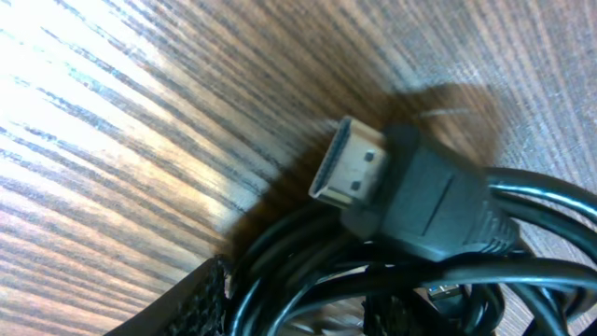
Input: If one sentence says the coil is not left of centre and another says the coil is not right of centre, which sentence is correct, the first or the second?
Output: the first
Input: If you counted objects on each side of the photo's vertical midline, which side's count, left or right, would include the coil?
Output: right
